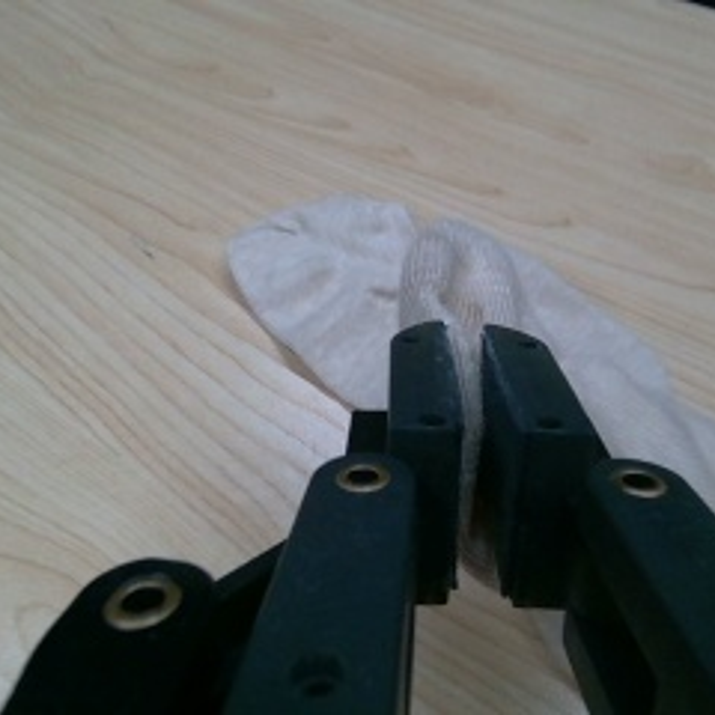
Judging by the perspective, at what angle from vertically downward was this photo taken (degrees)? approx. 39 degrees
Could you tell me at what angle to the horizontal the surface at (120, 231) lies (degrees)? approx. 0 degrees
